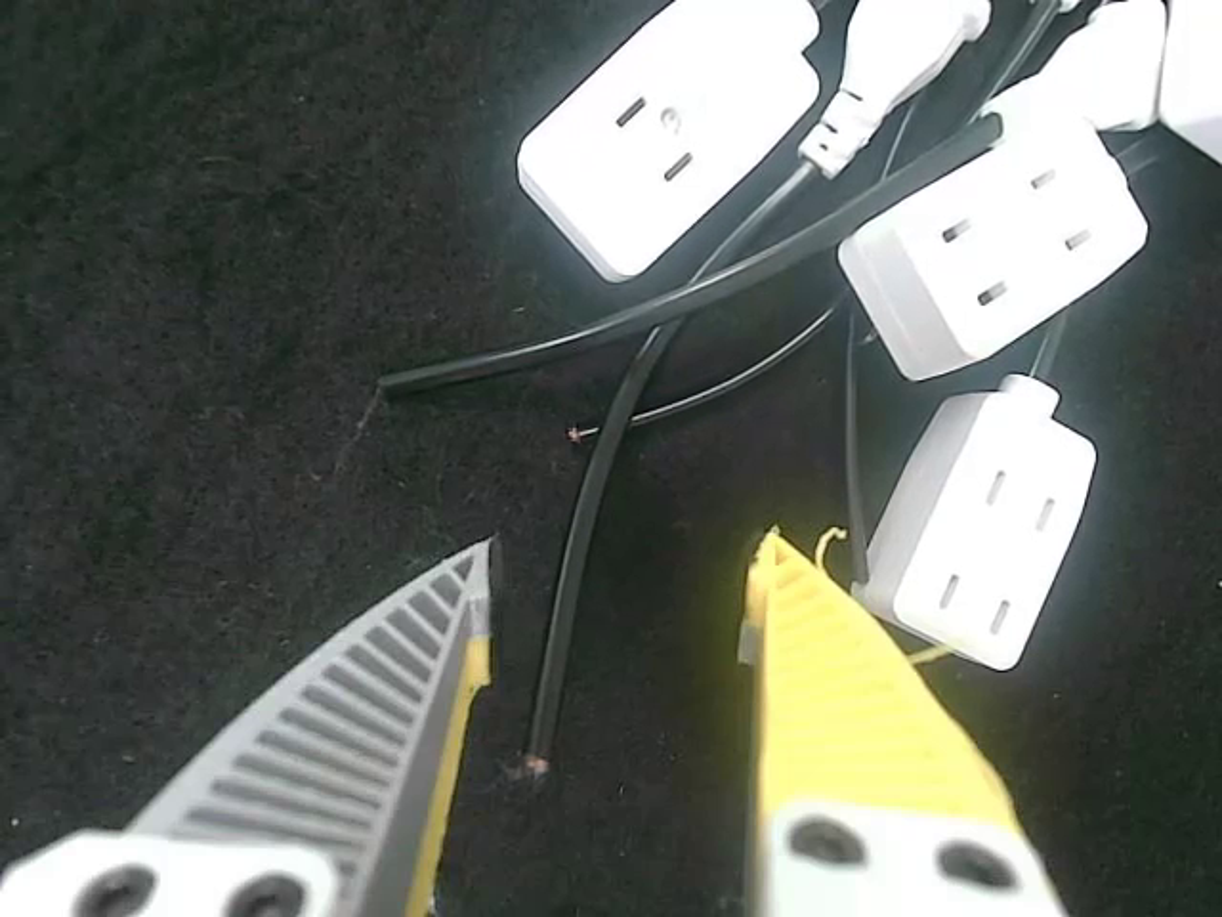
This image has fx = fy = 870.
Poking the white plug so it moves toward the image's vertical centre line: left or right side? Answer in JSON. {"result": "right"}
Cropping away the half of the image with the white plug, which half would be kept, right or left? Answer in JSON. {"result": "left"}
